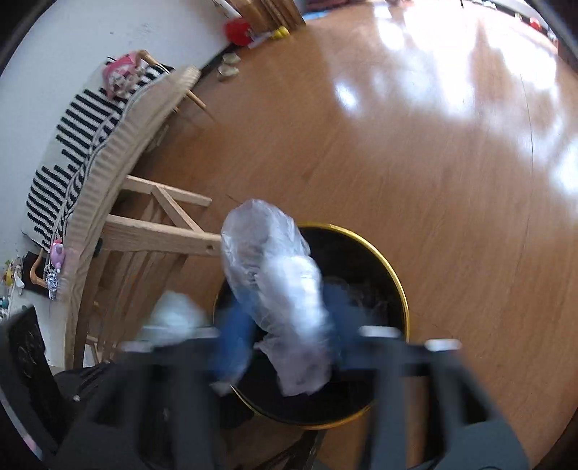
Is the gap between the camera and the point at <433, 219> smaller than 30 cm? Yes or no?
no
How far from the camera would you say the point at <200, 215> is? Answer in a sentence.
The point at <200, 215> lies at roughly 79.7 cm from the camera.
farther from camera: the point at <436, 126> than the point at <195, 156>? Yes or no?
no
